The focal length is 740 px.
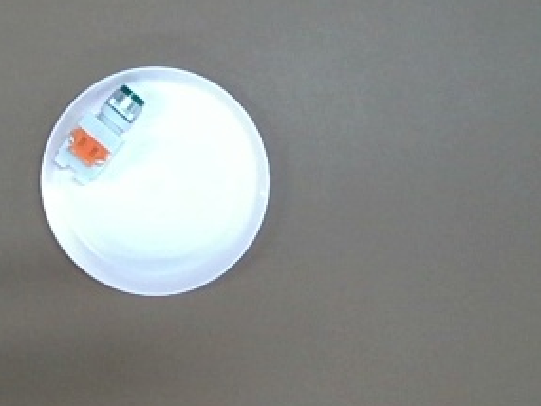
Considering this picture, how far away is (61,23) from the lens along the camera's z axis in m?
0.587

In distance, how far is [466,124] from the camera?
62.6cm

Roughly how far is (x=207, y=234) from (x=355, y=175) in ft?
0.429

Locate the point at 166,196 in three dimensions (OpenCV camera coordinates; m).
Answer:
(-0.087, -0.005, 0.603)

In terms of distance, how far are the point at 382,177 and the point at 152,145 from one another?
0.190 m

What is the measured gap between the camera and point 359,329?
62.7cm

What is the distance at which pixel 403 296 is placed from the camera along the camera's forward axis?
2.064ft

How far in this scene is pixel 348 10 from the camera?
0.611 m

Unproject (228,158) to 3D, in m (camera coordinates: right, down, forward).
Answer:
(-0.035, -0.036, 0.606)

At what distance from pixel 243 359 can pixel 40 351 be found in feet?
0.563

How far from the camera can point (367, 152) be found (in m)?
0.619

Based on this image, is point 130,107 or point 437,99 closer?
point 130,107

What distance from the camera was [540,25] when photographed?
0.628 m

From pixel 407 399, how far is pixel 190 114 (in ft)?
0.984

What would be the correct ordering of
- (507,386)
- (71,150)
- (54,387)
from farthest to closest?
(507,386)
(54,387)
(71,150)

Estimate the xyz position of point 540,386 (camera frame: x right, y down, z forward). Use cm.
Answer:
(22.4, 15.4, 64.6)

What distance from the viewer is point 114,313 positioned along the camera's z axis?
604mm

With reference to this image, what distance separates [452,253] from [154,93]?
27.9cm

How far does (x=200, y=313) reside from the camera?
0.612 meters

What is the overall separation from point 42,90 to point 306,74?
0.710ft

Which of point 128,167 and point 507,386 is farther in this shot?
point 507,386

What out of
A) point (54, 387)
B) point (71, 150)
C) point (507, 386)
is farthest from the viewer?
point (507, 386)
